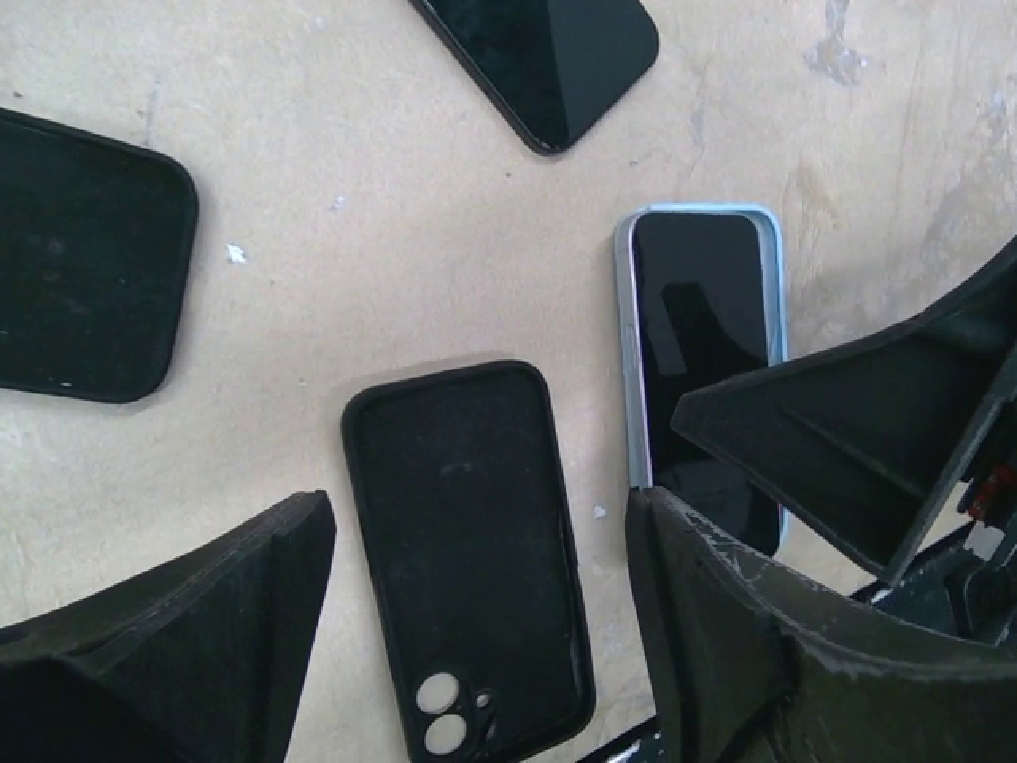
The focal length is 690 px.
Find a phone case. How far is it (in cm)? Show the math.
Position in the image: (448, 433)
Endpoints: (374, 586), (572, 548)
Span in pixels = sqrt((572 - 374)^2 + (586 - 548)^2) = 202 px
Physical span: about 7.6 cm
Distance from the camera = focal length * physical span / span in pixels = 690 * 7.6 / 202 = 26.0 cm
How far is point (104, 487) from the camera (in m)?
0.209
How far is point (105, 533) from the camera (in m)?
0.209
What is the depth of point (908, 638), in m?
0.069
